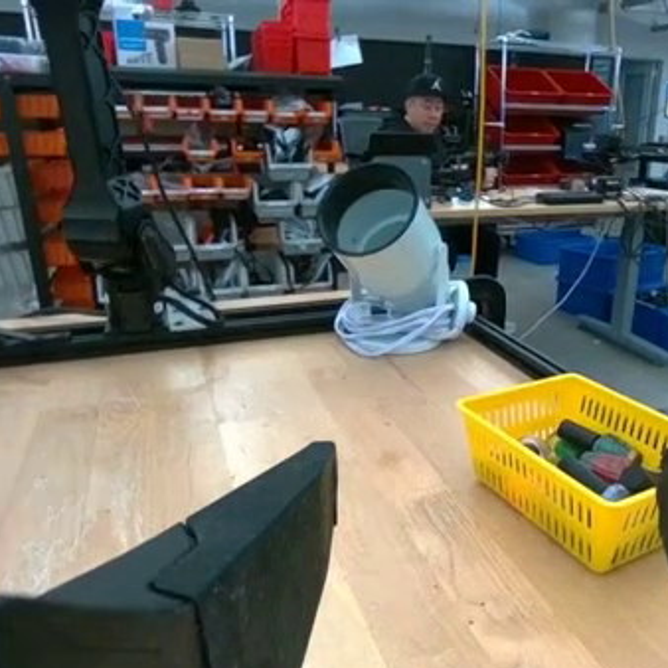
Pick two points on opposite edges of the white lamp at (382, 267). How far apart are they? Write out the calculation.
Real size ≈ 20.2 cm
Endpoints: (340, 175), (421, 351)
Size in the image = √((421 − 340)² + (351 − 175)²) = 194 px
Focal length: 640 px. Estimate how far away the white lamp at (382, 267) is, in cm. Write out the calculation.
Distance from the camera = focal length × real size ÷ size in the image = 640 × 20.2 ÷ 194 = 66.6 cm
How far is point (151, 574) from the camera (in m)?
0.063
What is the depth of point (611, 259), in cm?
320.5
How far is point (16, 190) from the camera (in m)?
2.211
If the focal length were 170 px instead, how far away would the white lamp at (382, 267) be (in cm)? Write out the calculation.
Distance from the camera = focal length × real size ÷ size in the image = 170 × 20.2 ÷ 194 = 17.7 cm
